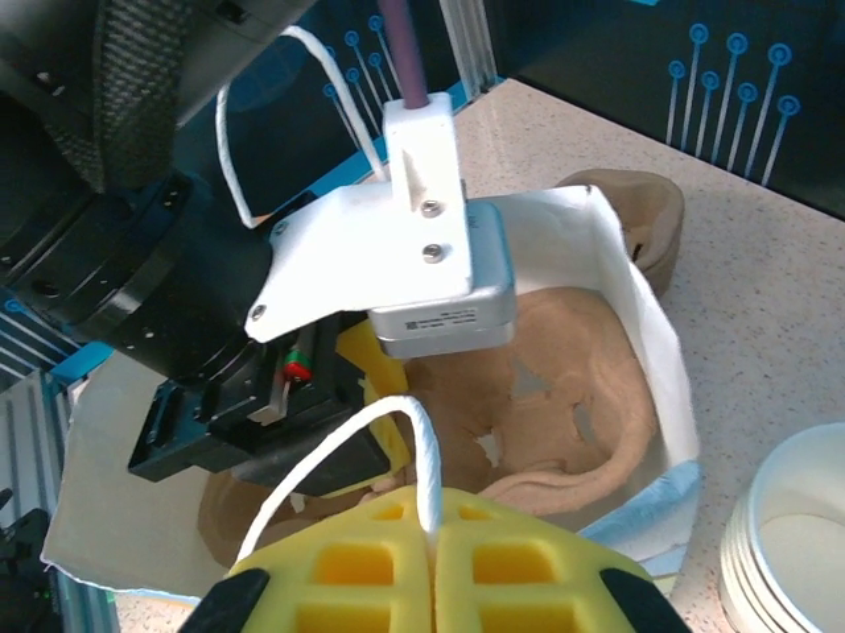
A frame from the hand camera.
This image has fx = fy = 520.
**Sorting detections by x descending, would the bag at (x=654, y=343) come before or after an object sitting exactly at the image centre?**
Before.

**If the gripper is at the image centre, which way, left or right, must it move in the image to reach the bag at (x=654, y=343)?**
Right.

